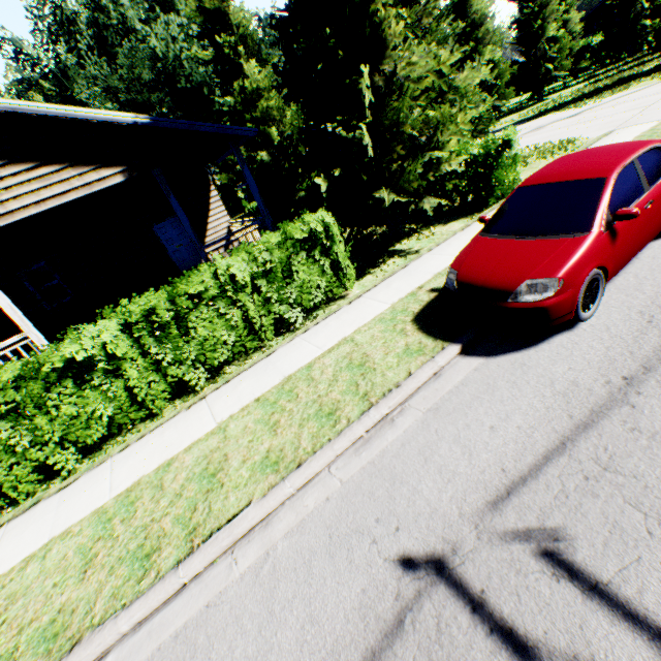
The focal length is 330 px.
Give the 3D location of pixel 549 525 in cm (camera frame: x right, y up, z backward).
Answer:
(180, -160, -272)

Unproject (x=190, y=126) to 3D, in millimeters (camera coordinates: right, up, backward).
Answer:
(-3887, 5666, -9180)

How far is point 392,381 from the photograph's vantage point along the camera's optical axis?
4.77 m

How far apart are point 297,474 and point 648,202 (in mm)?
6037

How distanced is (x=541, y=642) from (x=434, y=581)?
2.44 ft

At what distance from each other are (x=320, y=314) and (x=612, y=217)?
5469mm

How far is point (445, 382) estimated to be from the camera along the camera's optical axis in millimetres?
4539

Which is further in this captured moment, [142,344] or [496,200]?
[496,200]

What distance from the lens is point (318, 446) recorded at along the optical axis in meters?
4.23

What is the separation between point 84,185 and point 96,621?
31.4 ft

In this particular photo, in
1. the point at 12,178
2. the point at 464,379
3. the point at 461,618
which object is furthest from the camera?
the point at 12,178

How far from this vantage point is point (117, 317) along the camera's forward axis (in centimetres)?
635

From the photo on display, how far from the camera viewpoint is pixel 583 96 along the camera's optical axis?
74.7 ft

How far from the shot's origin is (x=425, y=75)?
769 cm

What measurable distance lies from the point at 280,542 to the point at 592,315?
4.93 metres

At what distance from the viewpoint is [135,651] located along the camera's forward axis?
121 inches

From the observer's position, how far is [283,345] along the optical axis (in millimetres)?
7062

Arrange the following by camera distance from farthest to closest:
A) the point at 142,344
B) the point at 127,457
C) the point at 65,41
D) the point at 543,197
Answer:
the point at 65,41
the point at 142,344
the point at 127,457
the point at 543,197

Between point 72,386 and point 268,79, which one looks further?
point 268,79

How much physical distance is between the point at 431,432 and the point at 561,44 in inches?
1474

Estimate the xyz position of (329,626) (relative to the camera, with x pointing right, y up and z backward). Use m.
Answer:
(0.00, -2.40, -2.69)

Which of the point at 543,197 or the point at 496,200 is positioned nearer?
the point at 543,197

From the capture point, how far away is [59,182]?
27.7ft
